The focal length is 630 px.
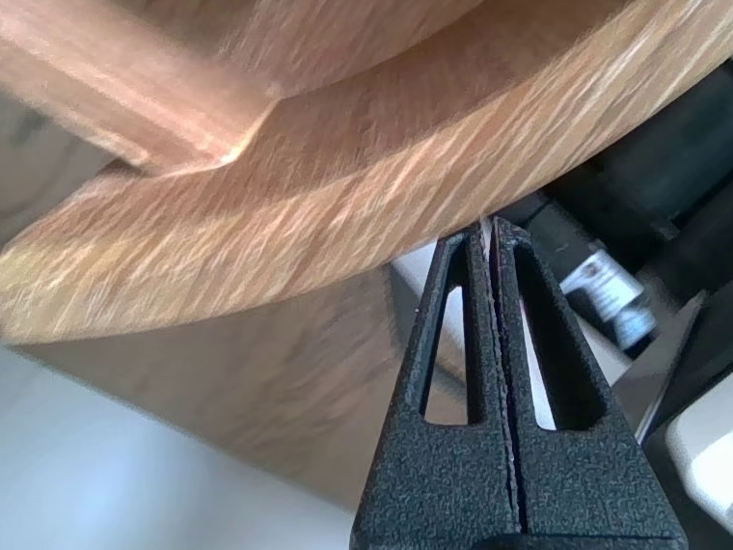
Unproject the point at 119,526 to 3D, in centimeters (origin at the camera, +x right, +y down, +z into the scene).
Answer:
(-29.2, 30.0, 78.7)

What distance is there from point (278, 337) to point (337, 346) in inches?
3.18

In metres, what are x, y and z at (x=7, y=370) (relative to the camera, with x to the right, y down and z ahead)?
(-0.459, 0.122, 0.858)

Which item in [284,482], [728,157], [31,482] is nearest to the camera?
[728,157]

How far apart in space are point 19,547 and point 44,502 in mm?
60

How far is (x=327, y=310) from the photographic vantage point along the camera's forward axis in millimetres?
851

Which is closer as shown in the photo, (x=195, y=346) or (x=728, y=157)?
(x=728, y=157)

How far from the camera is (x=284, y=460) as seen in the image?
981 millimetres

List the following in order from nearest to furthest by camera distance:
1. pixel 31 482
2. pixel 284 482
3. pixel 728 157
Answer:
pixel 728 157, pixel 31 482, pixel 284 482

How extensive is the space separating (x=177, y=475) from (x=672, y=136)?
2.493 feet

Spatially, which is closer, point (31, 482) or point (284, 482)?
point (31, 482)

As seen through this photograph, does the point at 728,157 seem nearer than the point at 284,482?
Yes

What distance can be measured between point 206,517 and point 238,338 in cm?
24.4

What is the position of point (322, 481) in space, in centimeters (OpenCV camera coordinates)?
(-6.6, 32.3, 99.8)

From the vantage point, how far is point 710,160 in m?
0.49

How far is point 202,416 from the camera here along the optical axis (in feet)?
3.10

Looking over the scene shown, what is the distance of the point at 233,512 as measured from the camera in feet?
2.96

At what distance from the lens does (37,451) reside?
79.6 cm

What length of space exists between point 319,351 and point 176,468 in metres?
0.26

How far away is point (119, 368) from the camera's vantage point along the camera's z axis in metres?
0.91

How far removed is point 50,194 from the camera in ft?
2.35

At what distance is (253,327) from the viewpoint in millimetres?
868

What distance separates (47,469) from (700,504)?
0.79m
